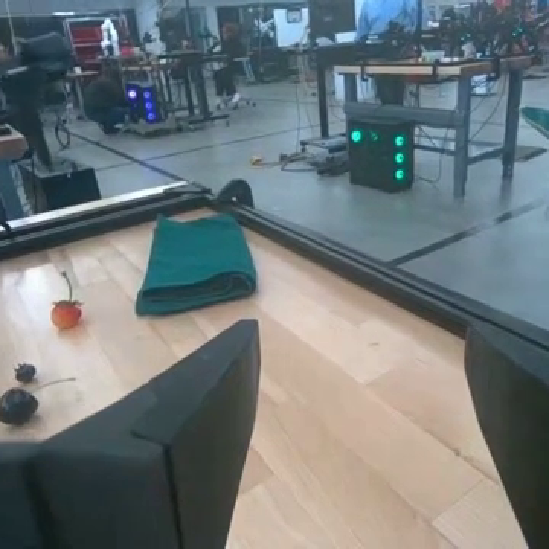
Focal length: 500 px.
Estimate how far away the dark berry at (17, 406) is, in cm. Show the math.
True size ≈ 2.6 cm
Endpoints: (8, 425), (25, 391)
Size in pixels = √((25 − 8)² + (425 − 391)²) = 38 px
Distance from the camera = focal length × true size / size in pixels = 500 × 2.6 / 38 = 34.2 cm
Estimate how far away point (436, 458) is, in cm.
29.7
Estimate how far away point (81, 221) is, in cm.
72.1
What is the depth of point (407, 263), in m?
2.399
